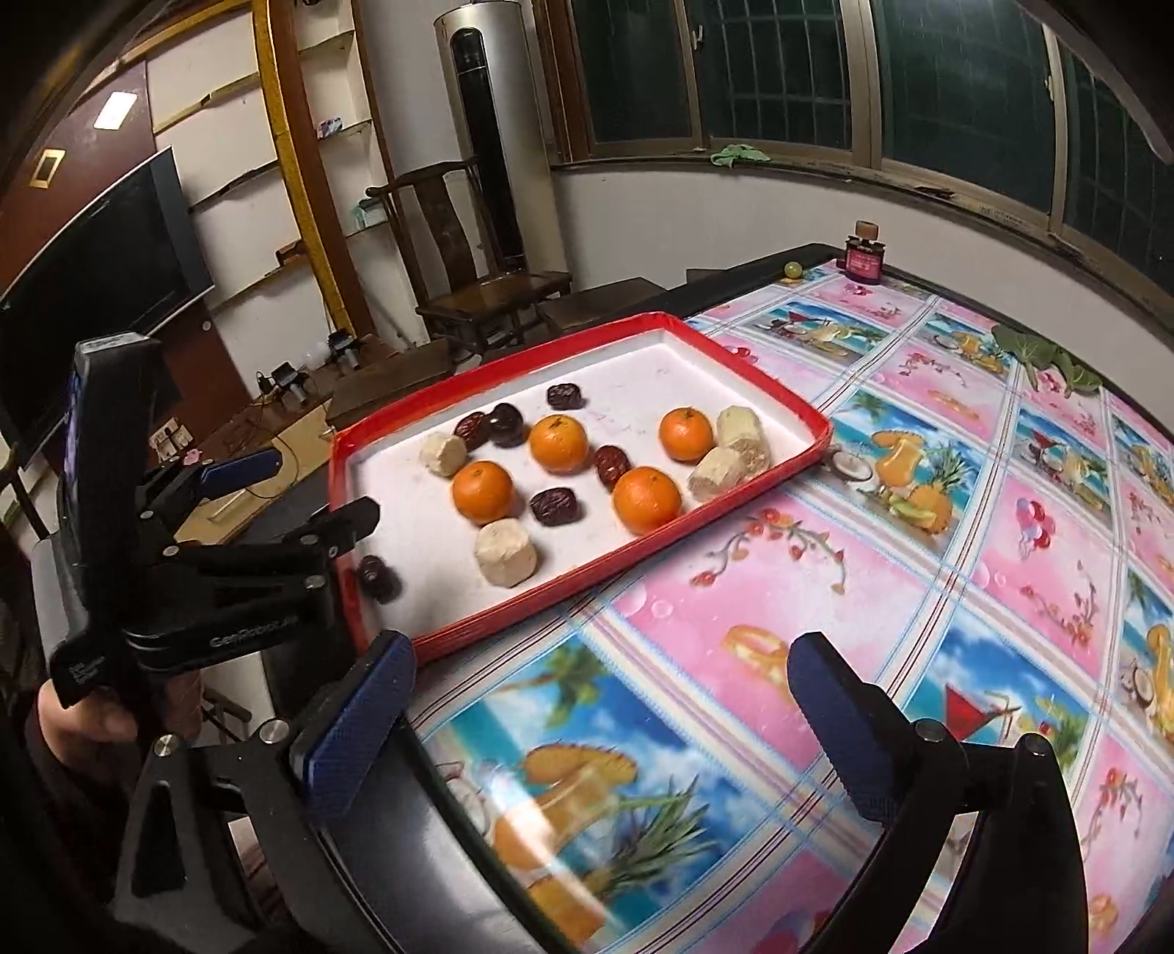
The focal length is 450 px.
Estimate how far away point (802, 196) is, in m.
1.067
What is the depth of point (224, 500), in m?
1.255
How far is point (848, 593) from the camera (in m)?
0.206
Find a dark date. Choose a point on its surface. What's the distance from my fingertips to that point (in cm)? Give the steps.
Where the fingertips would meet: pixel (603, 629), depth ≈ 12.9 cm
Dark date: pixel (556, 508), depth ≈ 24.9 cm
Forward = object depth - fingertip depth = 24.9 - 12.9 = 12.0 cm
Right of the fingertips ≈ -2.5 cm
Down from the fingertips ≈ -3.5 cm
Total distance = sqrt(forward^2 + right^2 + down^2) = sqrt(12.0^2 + (-2.5)^2 + (-3.5)^2) = 12.7 cm
